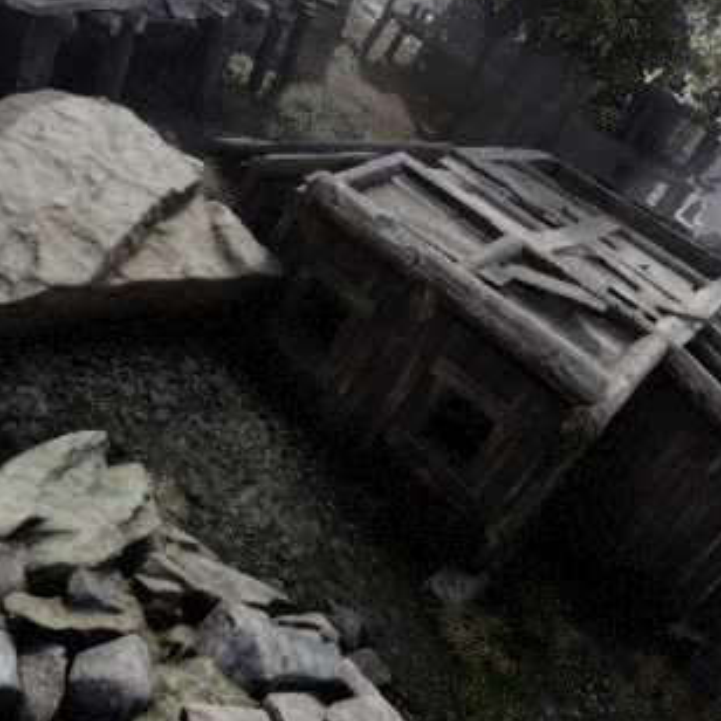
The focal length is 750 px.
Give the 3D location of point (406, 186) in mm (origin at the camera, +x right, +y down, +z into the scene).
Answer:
(595, -2592, 11270)

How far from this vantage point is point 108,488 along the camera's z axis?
7216 millimetres

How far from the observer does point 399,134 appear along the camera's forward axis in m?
26.0

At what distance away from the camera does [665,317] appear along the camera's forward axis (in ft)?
37.6

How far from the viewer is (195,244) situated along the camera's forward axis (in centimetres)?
944

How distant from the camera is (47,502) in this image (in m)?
6.25

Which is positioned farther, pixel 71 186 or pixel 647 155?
pixel 647 155

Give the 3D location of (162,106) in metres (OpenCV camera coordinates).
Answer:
(-4.65, -5.90, 16.83)

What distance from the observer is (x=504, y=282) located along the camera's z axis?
9931 mm

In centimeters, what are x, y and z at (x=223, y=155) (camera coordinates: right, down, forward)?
(-308, -450, 1612)

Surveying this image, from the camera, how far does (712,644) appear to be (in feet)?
38.1

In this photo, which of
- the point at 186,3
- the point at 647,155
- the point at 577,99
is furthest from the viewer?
the point at 647,155

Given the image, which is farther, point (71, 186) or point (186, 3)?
point (186, 3)

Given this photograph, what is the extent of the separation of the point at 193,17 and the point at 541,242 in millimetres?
7391

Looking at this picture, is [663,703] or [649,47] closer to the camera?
[663,703]

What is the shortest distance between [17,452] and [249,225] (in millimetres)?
7084

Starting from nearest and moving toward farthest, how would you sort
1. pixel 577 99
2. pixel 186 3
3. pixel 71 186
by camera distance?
pixel 71 186, pixel 186 3, pixel 577 99

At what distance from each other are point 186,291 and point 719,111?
57.4 feet

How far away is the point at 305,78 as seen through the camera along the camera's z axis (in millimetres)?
25447

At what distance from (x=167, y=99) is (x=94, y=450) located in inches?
489

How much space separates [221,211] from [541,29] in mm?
18237

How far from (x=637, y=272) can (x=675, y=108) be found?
19.5 meters

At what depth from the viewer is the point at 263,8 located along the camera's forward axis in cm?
1643
